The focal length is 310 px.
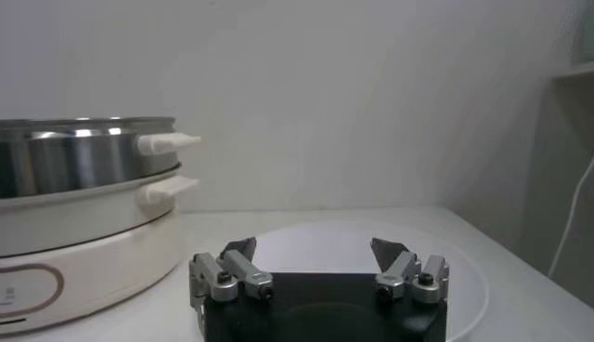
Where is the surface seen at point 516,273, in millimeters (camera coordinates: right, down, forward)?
(273, 125, 385)

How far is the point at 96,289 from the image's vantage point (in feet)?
1.082

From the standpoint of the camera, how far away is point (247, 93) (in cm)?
67.0

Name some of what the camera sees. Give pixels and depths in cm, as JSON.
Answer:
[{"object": "white plate", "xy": [306, 243], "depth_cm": 48.5}, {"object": "steamer", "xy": [83, 223], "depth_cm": 32.0}]

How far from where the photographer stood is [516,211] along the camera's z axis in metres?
0.677

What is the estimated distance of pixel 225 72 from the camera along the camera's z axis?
666 mm

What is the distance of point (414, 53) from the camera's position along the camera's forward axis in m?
0.620

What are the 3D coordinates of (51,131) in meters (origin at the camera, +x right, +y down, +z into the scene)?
(-0.240, -0.041, 0.294)

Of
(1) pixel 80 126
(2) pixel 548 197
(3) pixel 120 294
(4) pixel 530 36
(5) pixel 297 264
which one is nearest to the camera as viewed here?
(1) pixel 80 126

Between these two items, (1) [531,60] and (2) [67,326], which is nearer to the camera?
(2) [67,326]

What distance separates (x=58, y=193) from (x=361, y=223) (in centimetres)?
46.2

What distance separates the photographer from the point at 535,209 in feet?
2.211

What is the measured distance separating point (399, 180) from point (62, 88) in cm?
79.2

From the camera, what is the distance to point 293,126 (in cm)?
66.9

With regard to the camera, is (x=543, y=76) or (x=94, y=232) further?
(x=543, y=76)

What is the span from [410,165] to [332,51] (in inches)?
11.53

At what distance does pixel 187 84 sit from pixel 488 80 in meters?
0.634

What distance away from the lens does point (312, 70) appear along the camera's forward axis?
64.2cm
